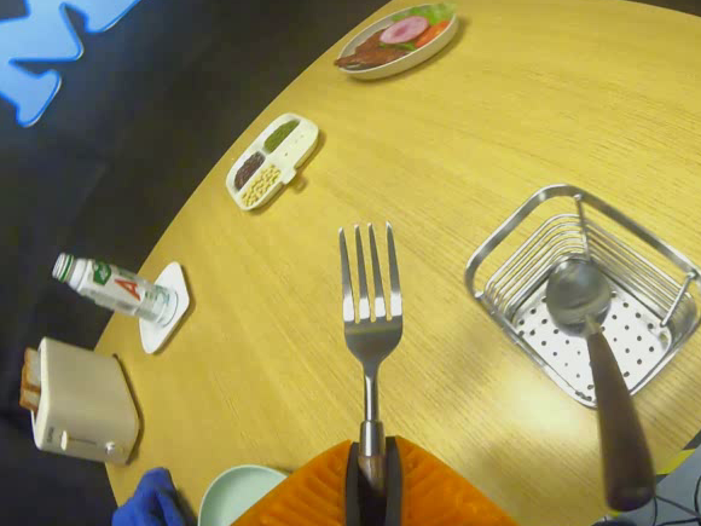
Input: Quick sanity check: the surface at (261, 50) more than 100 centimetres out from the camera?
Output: no
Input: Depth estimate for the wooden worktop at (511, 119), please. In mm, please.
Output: Around 333 millimetres.
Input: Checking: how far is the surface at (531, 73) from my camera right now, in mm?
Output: 348 millimetres from the camera.
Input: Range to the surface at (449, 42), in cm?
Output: Somewhere near 46.9 centimetres.
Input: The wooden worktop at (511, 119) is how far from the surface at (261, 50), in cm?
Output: roughly 55.2 centimetres
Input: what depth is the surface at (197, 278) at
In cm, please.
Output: Somewhere near 55.0 centimetres.
